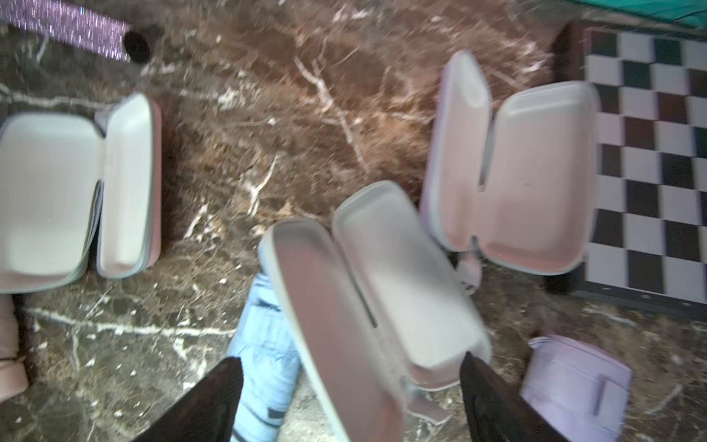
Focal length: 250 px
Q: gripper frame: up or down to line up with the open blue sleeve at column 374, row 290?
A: Down.
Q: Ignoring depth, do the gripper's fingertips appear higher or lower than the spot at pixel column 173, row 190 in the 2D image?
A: Lower.
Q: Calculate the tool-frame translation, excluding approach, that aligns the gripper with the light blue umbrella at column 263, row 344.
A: Left 74mm, down 87mm.
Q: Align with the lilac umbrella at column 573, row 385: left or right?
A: Right.
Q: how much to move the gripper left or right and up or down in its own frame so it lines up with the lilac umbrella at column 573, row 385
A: Right 177mm, down 105mm.
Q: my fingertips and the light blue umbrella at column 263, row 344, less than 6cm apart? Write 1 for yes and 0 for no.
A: 0
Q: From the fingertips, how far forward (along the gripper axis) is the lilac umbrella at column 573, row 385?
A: ~62mm.
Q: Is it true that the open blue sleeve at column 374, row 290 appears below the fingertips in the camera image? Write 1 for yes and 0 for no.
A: 0.
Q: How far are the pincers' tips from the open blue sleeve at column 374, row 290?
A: ~145mm.
